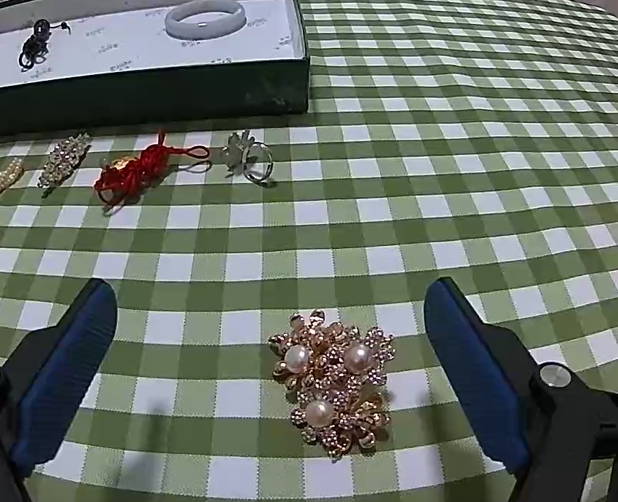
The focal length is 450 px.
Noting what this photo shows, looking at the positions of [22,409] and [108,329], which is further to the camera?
[108,329]

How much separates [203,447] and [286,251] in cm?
8.8

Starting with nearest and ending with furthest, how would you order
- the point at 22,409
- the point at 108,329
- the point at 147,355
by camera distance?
the point at 22,409 → the point at 108,329 → the point at 147,355

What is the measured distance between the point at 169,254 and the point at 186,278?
0.015 meters

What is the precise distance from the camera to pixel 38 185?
0.660 feet

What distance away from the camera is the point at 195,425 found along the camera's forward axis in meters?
0.138

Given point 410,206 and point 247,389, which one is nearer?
point 247,389

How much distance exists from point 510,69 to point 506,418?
30.2 cm

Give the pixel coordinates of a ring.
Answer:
(251, 156)

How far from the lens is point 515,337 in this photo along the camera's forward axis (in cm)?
9.0

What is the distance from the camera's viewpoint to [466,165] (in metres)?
0.225

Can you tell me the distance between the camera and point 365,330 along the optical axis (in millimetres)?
165

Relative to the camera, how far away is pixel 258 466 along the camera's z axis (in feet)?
0.429

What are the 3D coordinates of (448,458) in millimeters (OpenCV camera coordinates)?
(46, 70, 132)

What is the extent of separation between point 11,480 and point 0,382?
0.024 m

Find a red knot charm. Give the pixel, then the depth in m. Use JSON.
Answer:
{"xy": [142, 171], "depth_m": 0.206}

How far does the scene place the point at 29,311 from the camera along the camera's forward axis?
0.162 m

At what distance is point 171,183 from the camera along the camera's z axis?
0.213 metres

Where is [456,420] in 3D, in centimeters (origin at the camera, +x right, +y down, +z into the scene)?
(5.0, 6.0, 14.1)
